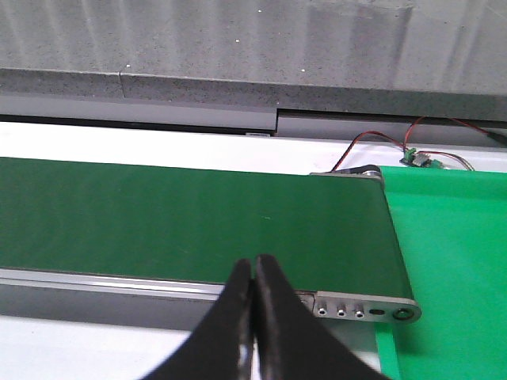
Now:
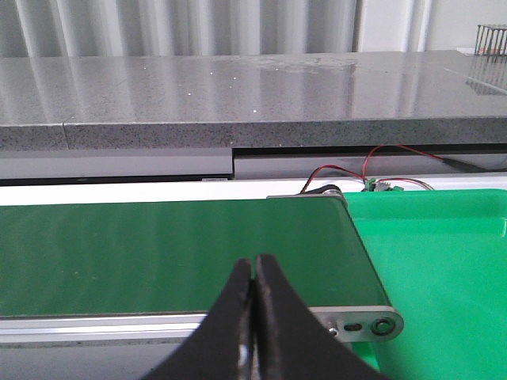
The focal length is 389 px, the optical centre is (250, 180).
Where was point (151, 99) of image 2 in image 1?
[200, 46]
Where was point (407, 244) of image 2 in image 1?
[436, 223]
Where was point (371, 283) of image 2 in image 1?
[397, 275]
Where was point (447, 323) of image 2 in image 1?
[459, 305]
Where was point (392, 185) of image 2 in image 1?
[431, 158]
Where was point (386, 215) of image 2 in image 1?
[420, 191]
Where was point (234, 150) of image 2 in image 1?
[279, 109]
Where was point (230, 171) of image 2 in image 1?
[273, 127]
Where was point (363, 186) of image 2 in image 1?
[402, 155]
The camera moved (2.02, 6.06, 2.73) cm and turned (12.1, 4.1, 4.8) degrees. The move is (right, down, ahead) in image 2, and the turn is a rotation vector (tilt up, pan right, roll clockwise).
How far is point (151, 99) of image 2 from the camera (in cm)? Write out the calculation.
Match in image 1: (200, 46)
Lens distortion: small
Corrected for the turn = (200, 46) rotated by (-12.1, -4.1, -4.8) degrees = (167, 137)
Shift in y = 137 − 99 = 38 px
Pixels from centre = 137 − 180 = -43 px
Depth = (focal length × move down − pixels from centre × move ahead) ÷ shift = (389 × 6.06 − (-43) × 2.73) ÷ 38 = (2357.34 − (-117.39)) ÷ 38 = 2474.73 ÷ 38 = 65.1 cm
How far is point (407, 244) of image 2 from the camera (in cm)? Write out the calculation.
Match in image 1: (436, 223)
Lens distortion: small
Corrected for the turn = (436, 223) rotated by (-12.1, -4.1, -4.8) degrees = (416, 291)
Shift in y = 291 − 244 = 47 px
Pixels from centre = 291 − 180 = 111 px
Depth = (focal length × move down − pixels from centre × move ahead) ÷ shift = (389 × 6.06 − 111 × 2.73) ÷ 47 = (2357.34 − 303.03) ÷ 47 = 2054.31 ÷ 47 = 43.7 cm
